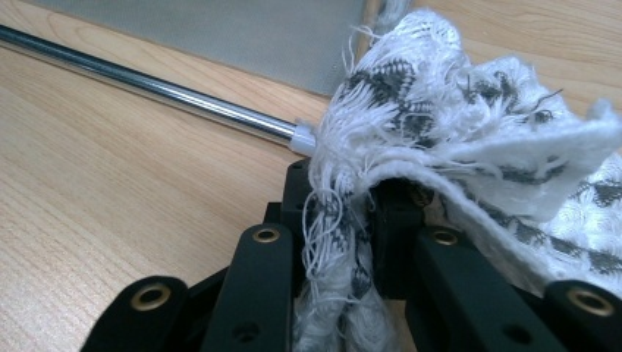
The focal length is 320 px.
Comparing the spot at column 508, row 332 and the spot at column 323, row 163, the more distant object is the spot at column 323, row 163.
In this image, the depth of the spot at column 489, row 267 is roughly 6.3 centimeters.
Seen from the camera, the white patterned cloth at column 470, row 125 lies at a depth of 8.6 centimeters.
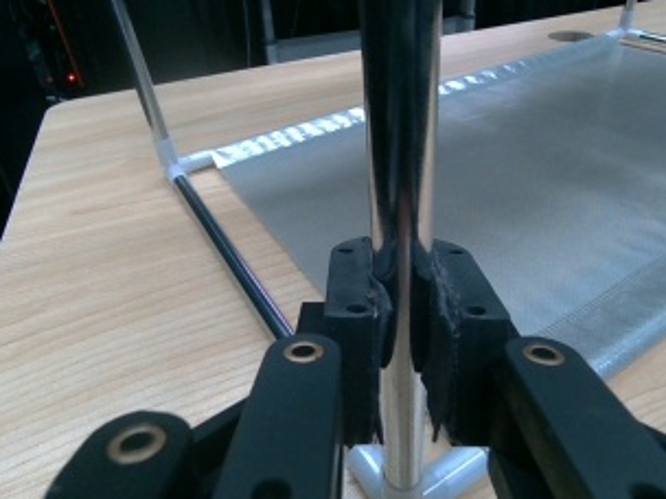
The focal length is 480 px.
Comparing the spot at column 58, row 432 and the thin dark rail at column 231, row 257, the more distant object is the thin dark rail at column 231, row 257.
In this image, the depth of the spot at column 66, row 73 is roughly 165.8 centimeters.
Seen from the camera, the spot at column 27, row 209 lies at a depth of 31.0 centimeters.
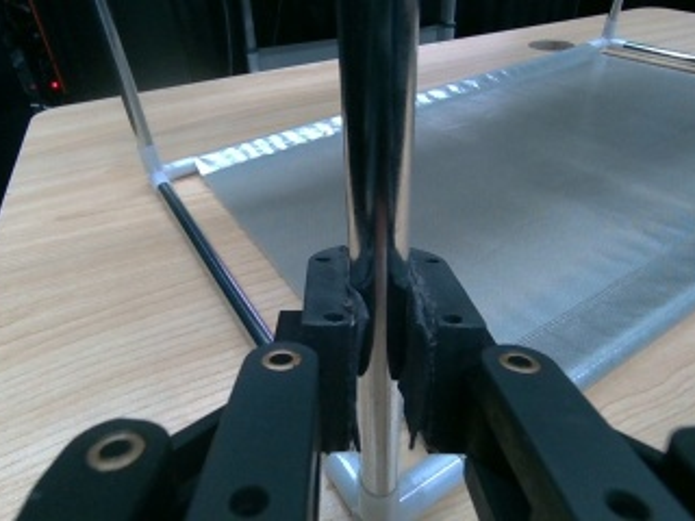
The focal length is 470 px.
Comparing the tabletop at column 87, row 270 and the spot at column 33, row 135, the more distant object is the spot at column 33, row 135.
In this image, the depth of the spot at column 122, row 404 is roughly 17.6 centimeters.
Seen from the camera, the spot at column 691, row 346 lies at a depth of 19.0 centimeters.
